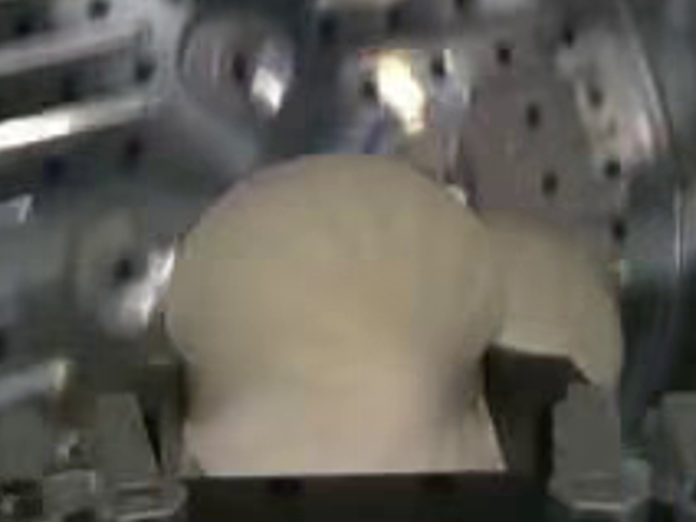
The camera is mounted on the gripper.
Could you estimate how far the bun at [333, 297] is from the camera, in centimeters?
Approximately 22.9 centimeters.

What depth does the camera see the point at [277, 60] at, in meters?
Approximately 0.352 meters.

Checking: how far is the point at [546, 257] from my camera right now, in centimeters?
Approximately 34.3 centimeters.

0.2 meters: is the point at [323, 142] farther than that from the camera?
Yes.

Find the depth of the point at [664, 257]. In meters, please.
Approximately 0.372 meters.

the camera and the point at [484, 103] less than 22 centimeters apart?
No.

